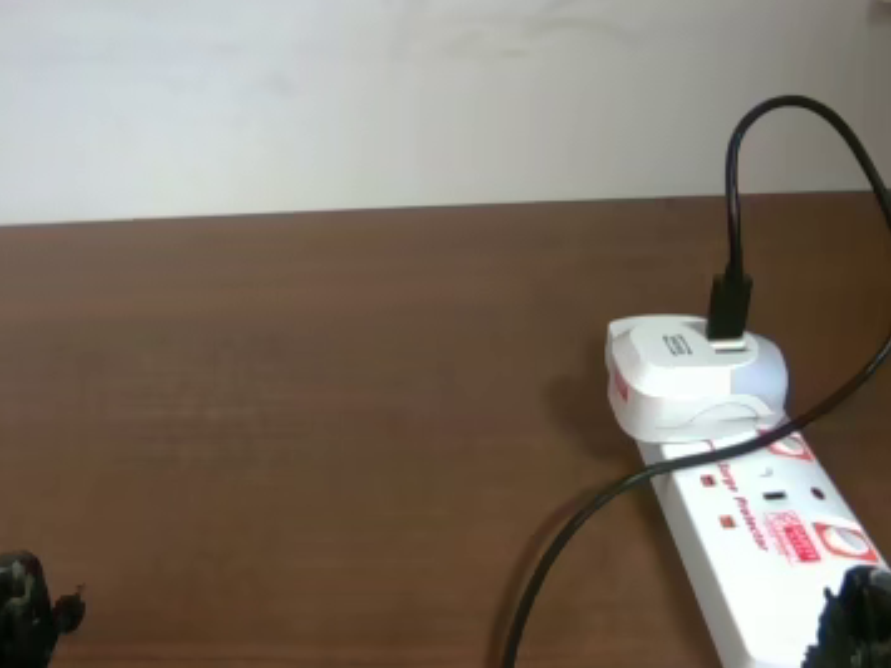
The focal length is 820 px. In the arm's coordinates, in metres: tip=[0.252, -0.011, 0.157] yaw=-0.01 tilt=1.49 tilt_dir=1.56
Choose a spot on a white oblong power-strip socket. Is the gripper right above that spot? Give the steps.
White oblong power-strip socket: at (756, 543)
Spot straight below the gripper: below the picture
Offset right in the picture ~ 0.105 m
Offset up in the picture ~ 0.147 m
Picture right, in the arm's axes = (cos(yaw), sin(yaw)) = (cos(-0.01), sin(-0.01)) = (1.000, -0.010)
Picture up, in the arm's axes = (-sin(yaw), cos(yaw)) = (0.010, 1.000)
Move = offset right * picture right + offset up * picture up = 0.105 * (1.000, -0.010) + 0.147 * (0.010, 1.000) = (0.106, 0.146) m
Goal = tip + move = (0.252, -0.011) + (0.106, 0.146) = (0.358, 0.135) m
Distance to move = sqrt(0.106**2 + 0.146**2) = 0.180 m
Lined up (within 0.02 m)? 0.180 >= 0.02, so no
